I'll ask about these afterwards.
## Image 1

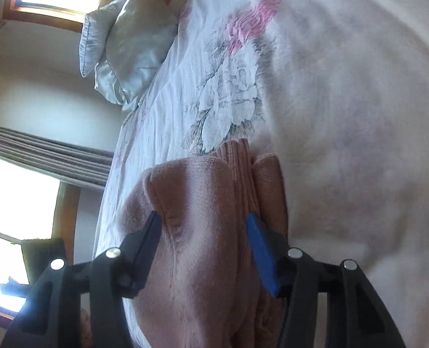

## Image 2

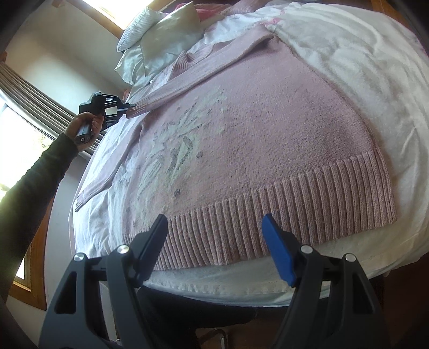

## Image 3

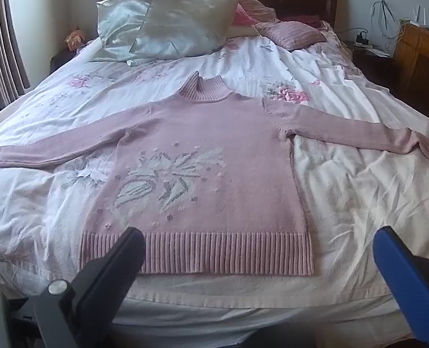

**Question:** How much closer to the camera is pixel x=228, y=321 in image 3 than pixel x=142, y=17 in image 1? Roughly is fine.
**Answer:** 13 centimetres.

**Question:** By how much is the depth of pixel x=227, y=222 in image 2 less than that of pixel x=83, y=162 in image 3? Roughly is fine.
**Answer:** 48 centimetres.

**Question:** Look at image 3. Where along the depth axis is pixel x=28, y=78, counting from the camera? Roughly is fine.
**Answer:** Around 158 centimetres.

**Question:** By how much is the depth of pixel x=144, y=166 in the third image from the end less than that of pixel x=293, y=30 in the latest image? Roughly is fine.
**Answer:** 86 centimetres.

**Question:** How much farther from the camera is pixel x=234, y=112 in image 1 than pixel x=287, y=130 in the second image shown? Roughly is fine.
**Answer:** 5 centimetres.

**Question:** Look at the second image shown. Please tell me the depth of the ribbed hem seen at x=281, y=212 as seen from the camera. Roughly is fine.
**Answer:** Around 15 centimetres.

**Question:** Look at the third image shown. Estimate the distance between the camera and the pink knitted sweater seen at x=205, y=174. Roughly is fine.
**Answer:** Around 62 centimetres.

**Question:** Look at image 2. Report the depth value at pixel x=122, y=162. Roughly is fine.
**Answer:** Around 47 centimetres.

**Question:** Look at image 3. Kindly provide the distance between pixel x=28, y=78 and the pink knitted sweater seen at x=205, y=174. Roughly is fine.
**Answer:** Around 178 centimetres.

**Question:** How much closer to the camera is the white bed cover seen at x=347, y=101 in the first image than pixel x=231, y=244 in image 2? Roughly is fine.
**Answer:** 6 centimetres.

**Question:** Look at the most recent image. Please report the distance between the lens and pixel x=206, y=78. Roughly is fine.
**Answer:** Around 93 centimetres.

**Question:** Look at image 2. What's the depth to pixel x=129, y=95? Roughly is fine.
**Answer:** Around 100 centimetres.

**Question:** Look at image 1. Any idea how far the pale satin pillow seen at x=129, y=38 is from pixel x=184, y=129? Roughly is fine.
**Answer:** Around 66 centimetres.

